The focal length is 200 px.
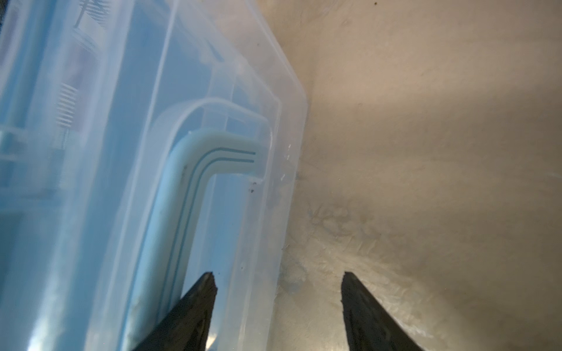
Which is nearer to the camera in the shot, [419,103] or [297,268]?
[419,103]

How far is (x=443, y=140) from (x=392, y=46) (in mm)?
71

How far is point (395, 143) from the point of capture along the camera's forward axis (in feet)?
0.41

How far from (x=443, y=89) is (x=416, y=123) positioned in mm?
22

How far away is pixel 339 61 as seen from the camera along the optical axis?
0.533 feet

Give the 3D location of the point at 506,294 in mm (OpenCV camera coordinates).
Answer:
(99, 49, 85)

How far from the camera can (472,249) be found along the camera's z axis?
0.09m

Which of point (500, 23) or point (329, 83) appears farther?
point (329, 83)

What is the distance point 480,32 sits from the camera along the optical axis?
4.21 inches

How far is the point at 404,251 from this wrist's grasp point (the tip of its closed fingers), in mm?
74

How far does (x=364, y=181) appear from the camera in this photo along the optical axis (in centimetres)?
13.3

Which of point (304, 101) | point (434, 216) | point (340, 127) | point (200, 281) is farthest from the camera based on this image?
point (304, 101)

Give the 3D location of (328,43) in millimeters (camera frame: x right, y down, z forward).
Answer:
(44, -106, 173)

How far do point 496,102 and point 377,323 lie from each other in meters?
0.12

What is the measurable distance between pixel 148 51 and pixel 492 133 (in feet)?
0.51

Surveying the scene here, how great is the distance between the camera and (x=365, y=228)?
12.7cm

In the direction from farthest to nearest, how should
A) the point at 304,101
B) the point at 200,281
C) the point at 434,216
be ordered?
the point at 304,101 > the point at 434,216 > the point at 200,281

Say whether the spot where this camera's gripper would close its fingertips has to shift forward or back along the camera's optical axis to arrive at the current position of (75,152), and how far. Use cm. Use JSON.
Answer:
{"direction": "back", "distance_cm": 3.5}

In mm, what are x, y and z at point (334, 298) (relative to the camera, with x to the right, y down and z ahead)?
(38, 79, 133)

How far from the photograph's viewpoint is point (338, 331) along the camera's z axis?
0.421 feet

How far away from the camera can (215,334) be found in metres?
0.16

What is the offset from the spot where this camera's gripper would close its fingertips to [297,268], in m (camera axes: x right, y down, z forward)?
(0.016, 0.020, 0.062)

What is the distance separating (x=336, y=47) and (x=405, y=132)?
92mm

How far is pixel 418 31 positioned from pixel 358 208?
11.4 centimetres

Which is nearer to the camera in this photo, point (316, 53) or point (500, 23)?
point (500, 23)

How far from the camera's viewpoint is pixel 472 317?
0.296 ft

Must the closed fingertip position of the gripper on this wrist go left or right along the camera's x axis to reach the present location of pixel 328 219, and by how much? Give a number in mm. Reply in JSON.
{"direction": "right", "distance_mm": 38}
